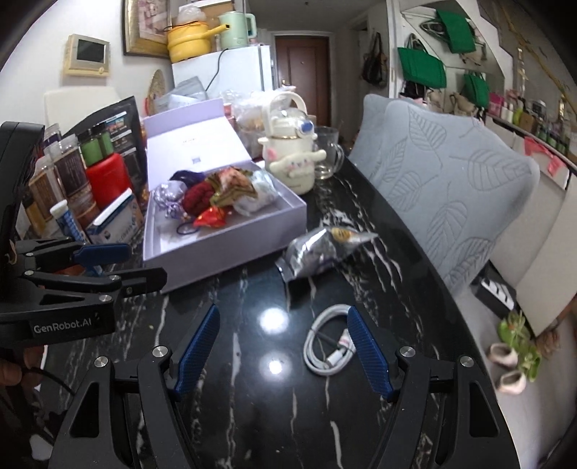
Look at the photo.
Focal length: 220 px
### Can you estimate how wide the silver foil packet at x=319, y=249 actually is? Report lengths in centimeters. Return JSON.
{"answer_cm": 5.0}

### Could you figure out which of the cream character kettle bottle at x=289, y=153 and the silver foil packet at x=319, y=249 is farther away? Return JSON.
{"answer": "cream character kettle bottle"}

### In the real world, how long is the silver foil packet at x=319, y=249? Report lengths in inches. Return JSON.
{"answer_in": 4.1}

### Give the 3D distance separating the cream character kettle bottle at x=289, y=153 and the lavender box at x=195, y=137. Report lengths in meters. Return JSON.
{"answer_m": 0.269}

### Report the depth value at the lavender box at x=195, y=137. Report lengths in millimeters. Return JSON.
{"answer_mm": 458}

